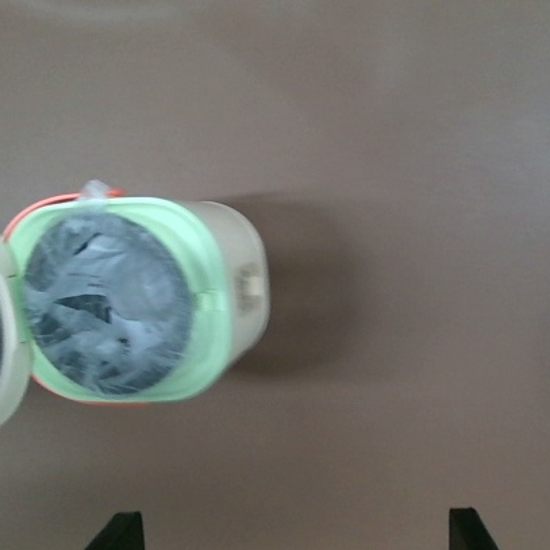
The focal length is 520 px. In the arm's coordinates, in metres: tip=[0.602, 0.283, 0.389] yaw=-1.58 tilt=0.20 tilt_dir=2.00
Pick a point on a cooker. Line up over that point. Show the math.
Cooker: pixel (233, 292)
Going straight down, the gripper lands at: (396, 296)
Gap right in the image ≈ -0.119 m
Gap up in the image ≈ 0.025 m
Image right, in the arm's axes = (cos(yaw), sin(yaw)) = (cos(-1.58), sin(-1.58)) = (-0.009, -1.000)
Image up, in the arm's axes = (-sin(yaw), cos(yaw)) = (1.000, -0.009)
Move = gap right × image right + gap up × image up = -0.119 × (-0.009, -1.000) + 0.025 × (1.000, -0.009) = (0.026, 0.119) m
New position = tip + move = (0.602, 0.283) + (0.026, 0.119) = (0.628, 0.402) m
Distance to move = √(0.026² + 0.119²) = 0.122 m
Lined up before the move (within 0.02 m)? 0.122 ≥ 0.02, so no
